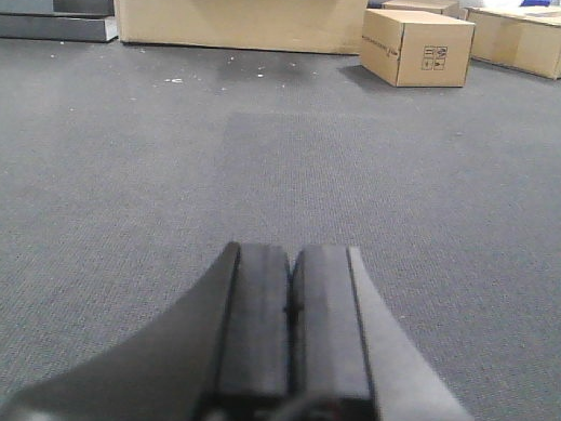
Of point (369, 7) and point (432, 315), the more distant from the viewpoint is point (369, 7).
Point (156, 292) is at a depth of 12.8 inches.
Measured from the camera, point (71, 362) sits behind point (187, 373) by 7.9 inches.
